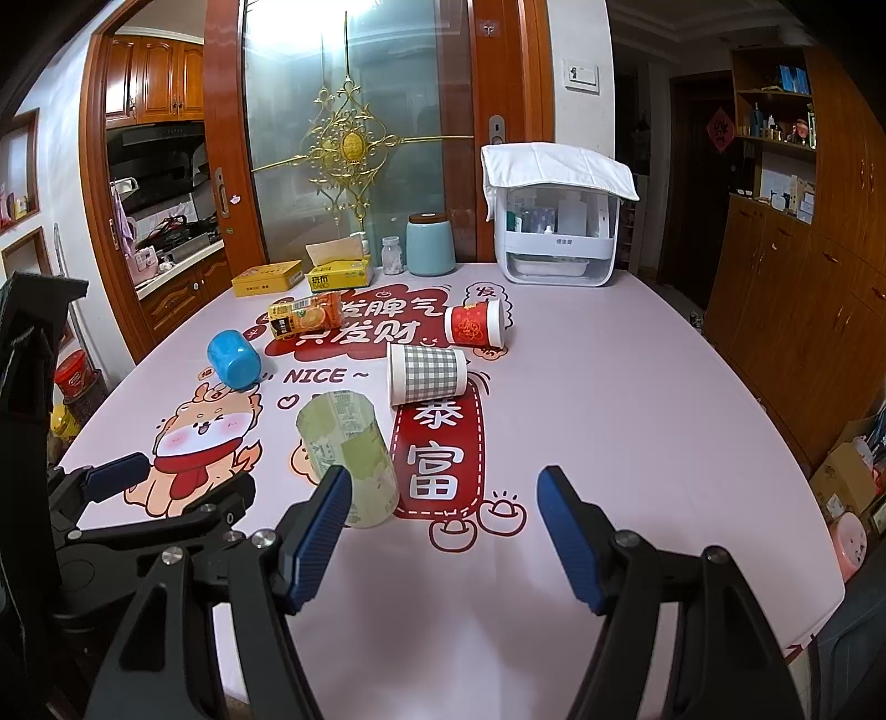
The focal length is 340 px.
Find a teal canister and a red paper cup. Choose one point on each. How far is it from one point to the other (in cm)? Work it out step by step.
Teal canister: at (429, 231), depth ~ 67.1 cm
Red paper cup: at (478, 323), depth ~ 44.6 cm
Gap across the image ~ 25.4 cm
Depth gap = 67.1 - 44.6 = 22.5 cm
Distance = sqrt(gap across the image**2 + depth gap**2) = sqrt(25.4**2 + 22.5**2) = 33.9 cm
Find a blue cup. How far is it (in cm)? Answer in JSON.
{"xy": [232, 356], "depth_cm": 40.3}
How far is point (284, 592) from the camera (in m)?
0.062
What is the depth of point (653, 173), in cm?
221.9
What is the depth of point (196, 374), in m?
0.467
